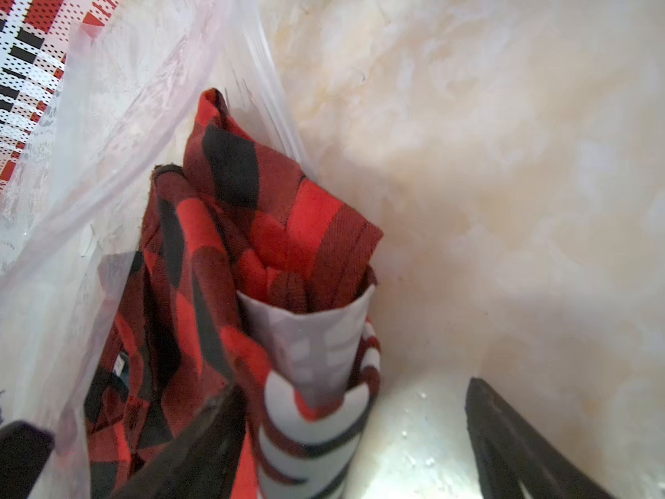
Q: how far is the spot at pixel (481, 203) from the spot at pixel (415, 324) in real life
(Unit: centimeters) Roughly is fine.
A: Looks like 5 cm.
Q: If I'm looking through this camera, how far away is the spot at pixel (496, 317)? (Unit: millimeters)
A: Estimated at 100 mm.
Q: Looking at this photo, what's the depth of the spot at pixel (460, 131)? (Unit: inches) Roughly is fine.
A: I'd estimate 5 in.
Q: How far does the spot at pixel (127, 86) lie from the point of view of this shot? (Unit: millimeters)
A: Close to 310 mm.
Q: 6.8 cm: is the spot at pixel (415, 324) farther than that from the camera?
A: yes
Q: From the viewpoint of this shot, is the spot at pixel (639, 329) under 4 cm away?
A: no
